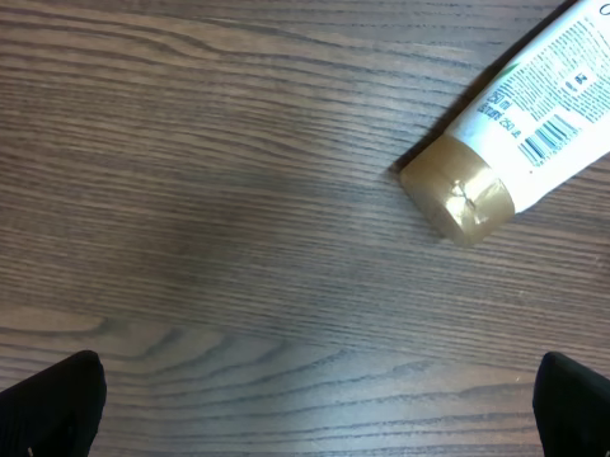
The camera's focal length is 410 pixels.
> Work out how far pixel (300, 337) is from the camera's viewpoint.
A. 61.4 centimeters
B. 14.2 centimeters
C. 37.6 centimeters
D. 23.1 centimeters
D.
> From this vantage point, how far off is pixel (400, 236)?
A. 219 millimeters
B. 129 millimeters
A.
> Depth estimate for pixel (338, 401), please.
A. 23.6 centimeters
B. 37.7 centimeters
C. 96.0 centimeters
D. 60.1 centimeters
A.
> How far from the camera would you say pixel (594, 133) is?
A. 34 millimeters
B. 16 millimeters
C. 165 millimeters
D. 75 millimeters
C.
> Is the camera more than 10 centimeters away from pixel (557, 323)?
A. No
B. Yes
B.
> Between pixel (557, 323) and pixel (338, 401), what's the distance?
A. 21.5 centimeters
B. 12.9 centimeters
B.
